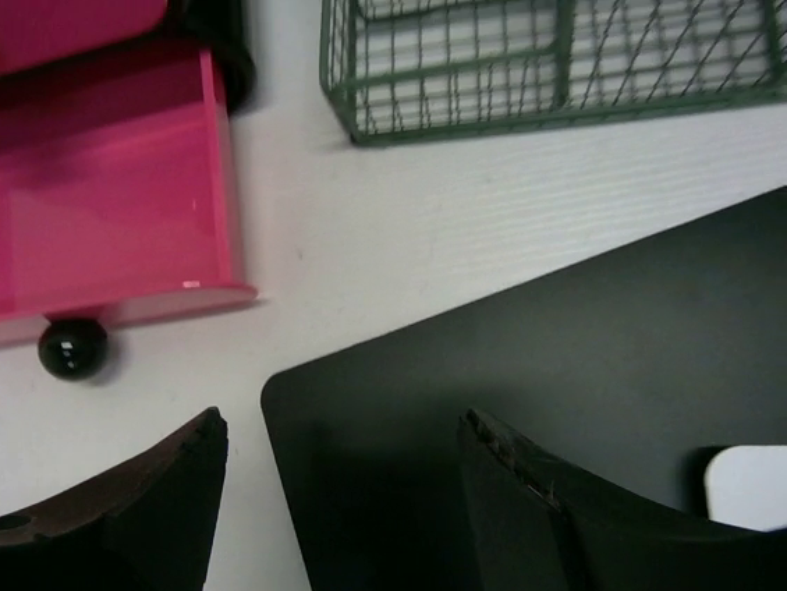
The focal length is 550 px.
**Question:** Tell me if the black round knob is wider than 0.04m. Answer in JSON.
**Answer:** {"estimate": false}

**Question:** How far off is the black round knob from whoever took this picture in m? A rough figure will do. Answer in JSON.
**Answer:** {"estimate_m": 0.24}

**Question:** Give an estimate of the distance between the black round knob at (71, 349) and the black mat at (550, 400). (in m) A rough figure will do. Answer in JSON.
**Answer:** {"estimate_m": 0.20}

